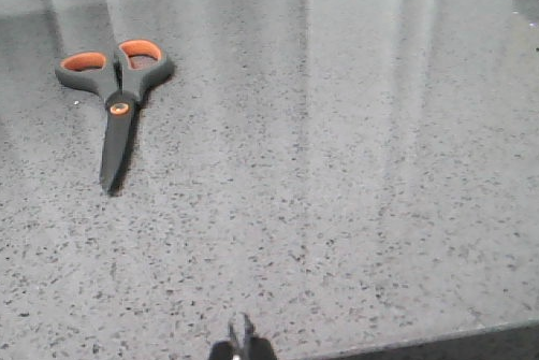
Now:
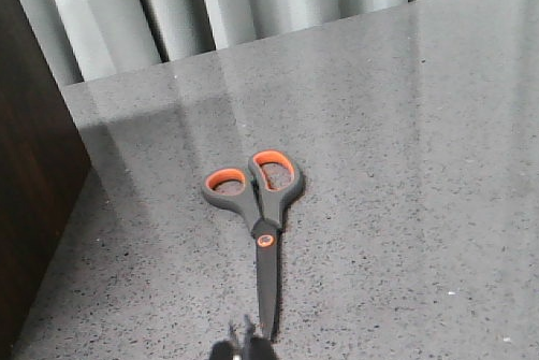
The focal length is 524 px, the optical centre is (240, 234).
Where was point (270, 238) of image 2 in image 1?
[124, 106]
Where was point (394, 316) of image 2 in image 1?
[250, 171]
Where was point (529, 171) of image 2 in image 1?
[398, 63]
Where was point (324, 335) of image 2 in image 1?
[173, 189]
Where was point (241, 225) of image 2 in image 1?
[96, 102]
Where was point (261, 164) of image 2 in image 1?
[129, 54]
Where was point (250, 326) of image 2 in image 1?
[89, 183]
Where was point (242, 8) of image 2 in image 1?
out of view
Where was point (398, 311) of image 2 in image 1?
[255, 167]
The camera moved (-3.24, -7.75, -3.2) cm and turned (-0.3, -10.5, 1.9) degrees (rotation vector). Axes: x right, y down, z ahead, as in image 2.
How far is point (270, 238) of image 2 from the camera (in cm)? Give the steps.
Same point in image 1: (124, 106)
Lens distortion: small
With the camera's turn undone = (124, 106) rotated by (0.3, 10.5, -1.9) degrees = (218, 108)
Shift in y = 108 - 238 = -130 px
Pixels from centre = 108 - 234 = -126 px
Depth = (focal length * move down - pixels from centre * move ahead) / shift = (524 * (-7.75) - (-126) * (-3.2)) / (-130) = (-4061 - 403.2) / (-130) = -4464.2 / (-130) = 34.3 cm
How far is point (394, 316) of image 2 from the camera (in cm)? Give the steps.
Same point in image 1: (250, 171)
Lens distortion: small
With the camera's turn undone = (250, 171) rotated by (0.3, 10.5, -1.9) degrees = (345, 165)
Shift in y = 165 - 316 = -151 px
Pixels from centre = 165 - 234 = -69 px
Depth = (focal length * move down - pixels from centre * move ahead) / shift = (524 * (-7.75) - (-69) * (-3.2)) / (-151) = (-4061 - 220.8) / (-151) = -4281.8 / (-151) = 28.4 cm
